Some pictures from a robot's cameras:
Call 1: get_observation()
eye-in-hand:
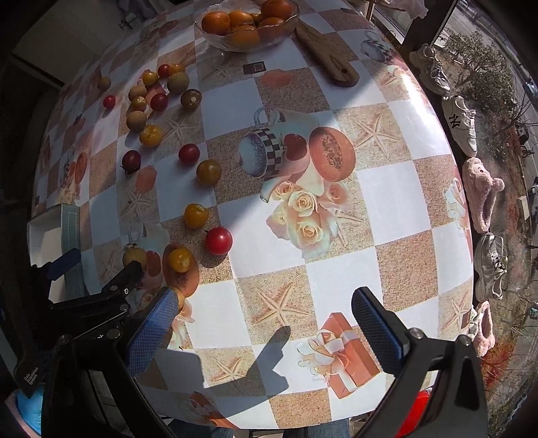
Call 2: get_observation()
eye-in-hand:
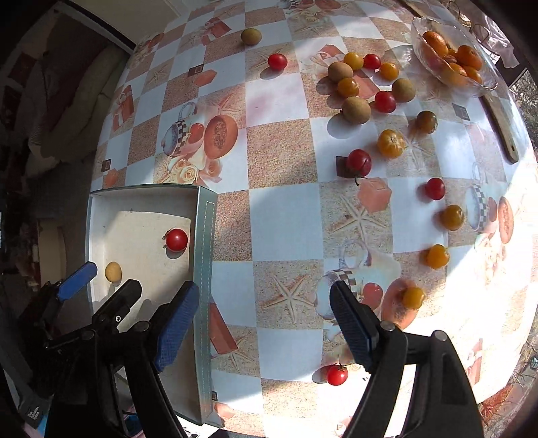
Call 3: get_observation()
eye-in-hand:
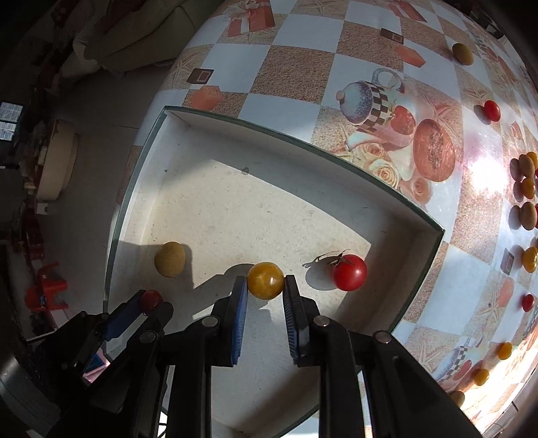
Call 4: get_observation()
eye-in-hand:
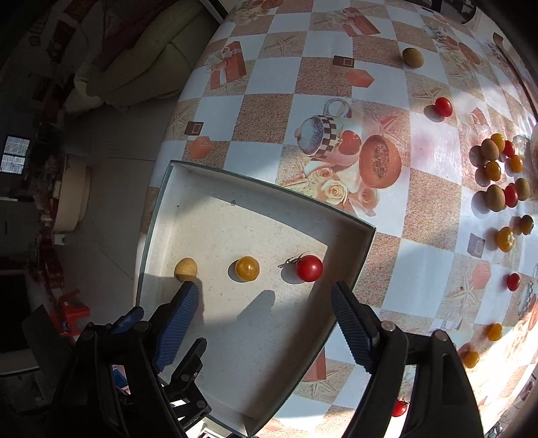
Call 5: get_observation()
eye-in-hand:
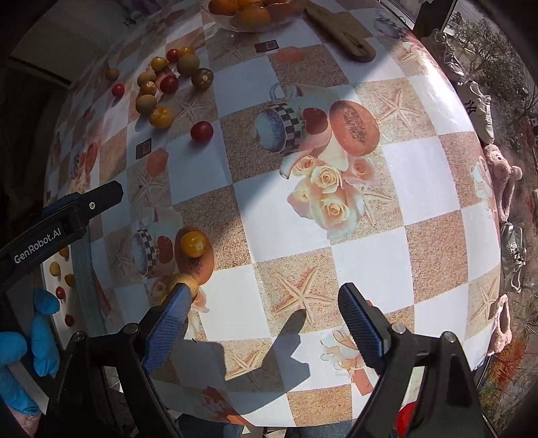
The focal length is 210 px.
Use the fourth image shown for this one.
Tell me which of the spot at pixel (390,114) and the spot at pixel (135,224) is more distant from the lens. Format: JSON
{"estimate": "spot at pixel (135,224)"}

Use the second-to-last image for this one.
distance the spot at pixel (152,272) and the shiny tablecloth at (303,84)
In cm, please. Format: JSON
{"estimate_cm": 28.8}

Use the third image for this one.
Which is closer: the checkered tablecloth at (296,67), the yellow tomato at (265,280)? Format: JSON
{"estimate": "yellow tomato"}

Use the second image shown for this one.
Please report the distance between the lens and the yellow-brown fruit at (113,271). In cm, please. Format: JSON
{"estimate_cm": 21.6}

